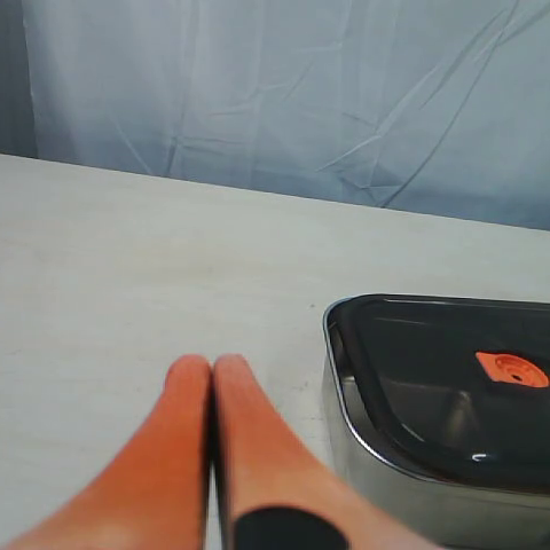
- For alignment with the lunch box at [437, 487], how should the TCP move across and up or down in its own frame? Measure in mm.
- 109 mm to the right and 129 mm down
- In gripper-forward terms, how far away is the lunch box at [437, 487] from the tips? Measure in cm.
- 11.3 cm
